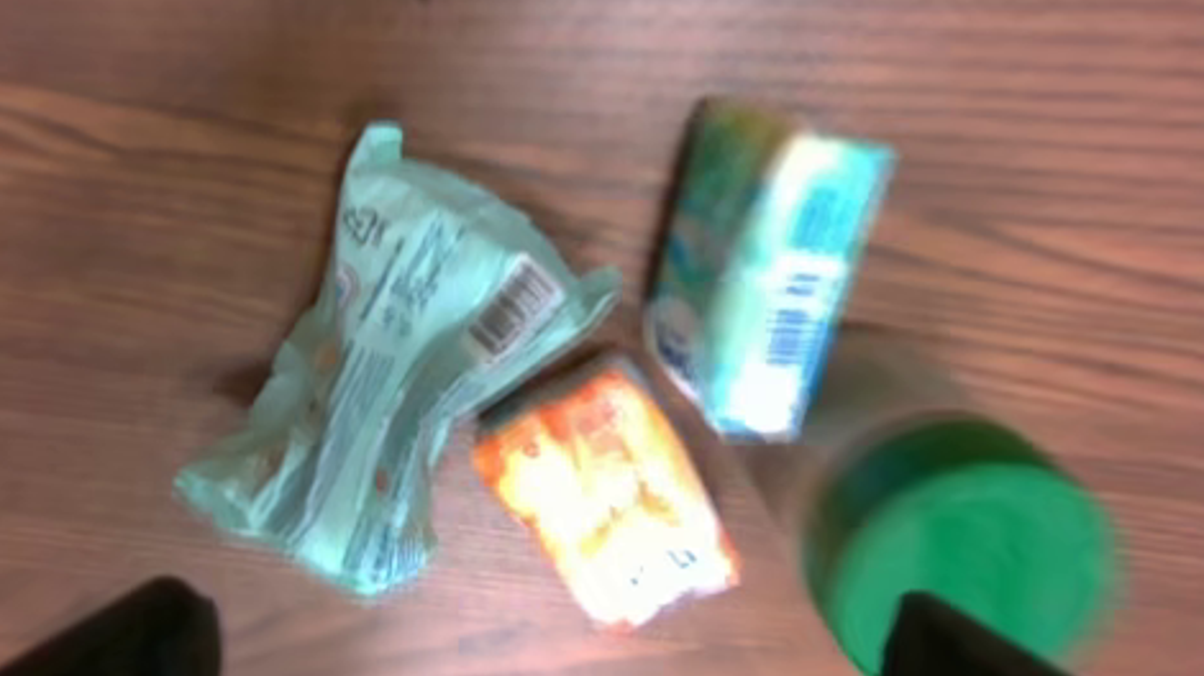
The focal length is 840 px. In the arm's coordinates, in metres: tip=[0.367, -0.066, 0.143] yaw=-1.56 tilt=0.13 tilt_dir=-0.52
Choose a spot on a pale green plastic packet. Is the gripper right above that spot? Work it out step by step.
Pale green plastic packet: pixel (452, 305)
Where the gripper would land: (509, 298)
Error right in the picture ≈ -0.014 m
Error up in the picture ≈ -0.002 m
Picture right, in the arm's axes = (cos(yaw), sin(yaw)) = (cos(-1.56), sin(-1.56)) = (0.011, -1.000)
Picture up, in the arm's axes = (-sin(yaw), cos(yaw)) = (1.000, 0.011)
Move = error right * picture right + error up * picture up = -0.014 * (0.011, -1.000) + (-0.002) * (1.000, 0.011) = (-0.002, 0.014) m
Target = tip + move = (0.367, -0.066) + (-0.002, 0.014) = (0.365, -0.052) m
Distance to move = sqrt((-0.002)^2 + 0.014^2) = 0.014 m
Lined up (within 0.02 m)? 0.014 < 0.02, so yes
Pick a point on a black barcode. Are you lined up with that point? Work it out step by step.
Black barcode: pixel (526, 303)
Where the gripper would land: (509, 298)
Error right in the picture ≈ 0.005 m
Error up in the picture ≈ -0.001 m
Picture right, in the arm's axes = (cos(yaw), sin(yaw)) = (cos(-1.56), sin(-1.56)) = (0.011, -1.000)
Picture up, in the arm's axes = (-sin(yaw), cos(yaw)) = (1.000, 0.011)
Move = error right * picture right + error up * picture up = 0.005 * (0.011, -1.000) + (-0.001) * (1.000, 0.011) = (-0.001, -0.005) m
Target = tip + move = (0.367, -0.066) + (-0.001, -0.005) = (0.366, -0.071) m
Distance to move = sqrt((-0.001)^2 + (-0.005)^2) = 0.005 m
Lined up (within 0.02 m)? 0.005 < 0.02, so yes
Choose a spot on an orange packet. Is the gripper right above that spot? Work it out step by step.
Orange packet: pixel (582, 462)
Where the gripper would land: (509, 298)
Error right in the picture ≈ 0.020 m
Error up in the picture ≈ -0.049 m
Picture right, in the arm's axes = (cos(yaw), sin(yaw)) = (cos(-1.56), sin(-1.56)) = (0.011, -1.000)
Picture up, in the arm's axes = (-sin(yaw), cos(yaw)) = (1.000, 0.011)
Move = error right * picture right + error up * picture up = 0.020 * (0.011, -1.000) + (-0.049) * (1.000, 0.011) = (-0.049, -0.021) m
Target = tip + move = (0.367, -0.066) + (-0.049, -0.021) = (0.318, -0.087) m
Distance to move = sqrt((-0.049)^2 + (-0.021)^2) = 0.053 m
Lined up (within 0.02 m)? 0.053 >= 0.02, so no
